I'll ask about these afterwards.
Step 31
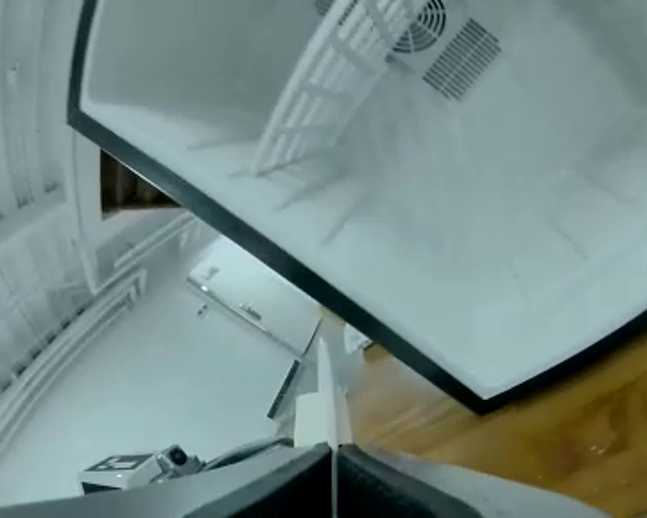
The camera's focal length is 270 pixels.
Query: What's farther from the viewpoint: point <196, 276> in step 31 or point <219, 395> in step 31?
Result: Point <196, 276> in step 31
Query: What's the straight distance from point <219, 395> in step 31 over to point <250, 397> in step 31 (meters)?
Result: About 0.41 metres
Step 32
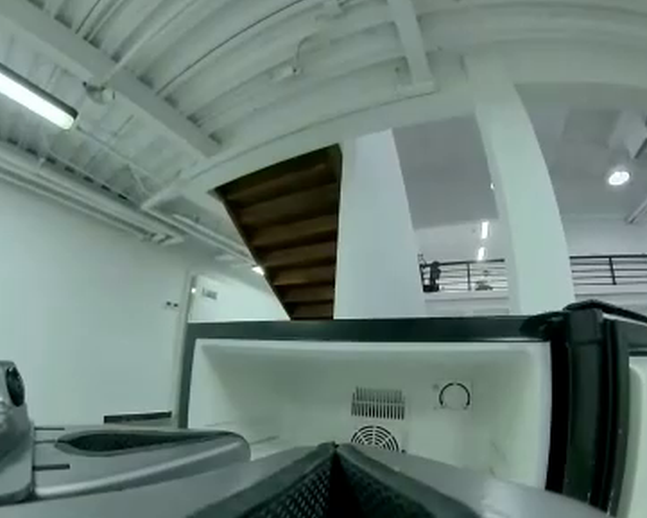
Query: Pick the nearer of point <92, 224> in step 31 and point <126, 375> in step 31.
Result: Point <92, 224> in step 31
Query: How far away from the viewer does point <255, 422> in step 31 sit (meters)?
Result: About 3.08 metres
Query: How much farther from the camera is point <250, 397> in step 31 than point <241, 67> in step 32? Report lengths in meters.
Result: 1.24 metres
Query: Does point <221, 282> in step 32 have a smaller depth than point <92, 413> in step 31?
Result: No
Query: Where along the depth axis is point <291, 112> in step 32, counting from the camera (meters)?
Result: About 2.30 metres
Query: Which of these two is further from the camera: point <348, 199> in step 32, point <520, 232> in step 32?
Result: Point <348, 199> in step 32
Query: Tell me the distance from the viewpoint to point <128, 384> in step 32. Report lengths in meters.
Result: About 2.92 metres
